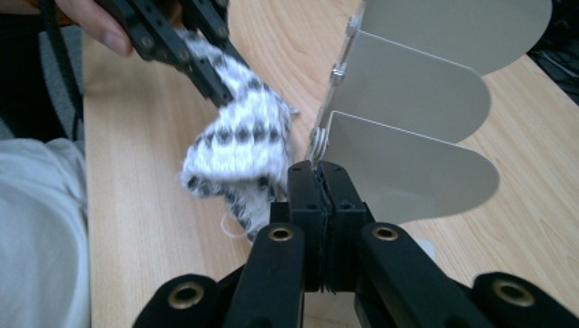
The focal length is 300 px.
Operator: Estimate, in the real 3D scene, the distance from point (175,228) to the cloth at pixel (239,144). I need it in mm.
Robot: 128 millimeters
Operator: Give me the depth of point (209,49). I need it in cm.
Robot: 19.2 centimeters
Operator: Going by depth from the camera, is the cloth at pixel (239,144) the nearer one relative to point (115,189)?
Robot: Yes
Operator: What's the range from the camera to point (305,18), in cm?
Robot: 41.4 centimeters
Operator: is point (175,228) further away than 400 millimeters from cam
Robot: No
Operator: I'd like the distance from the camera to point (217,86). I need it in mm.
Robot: 188 millimeters
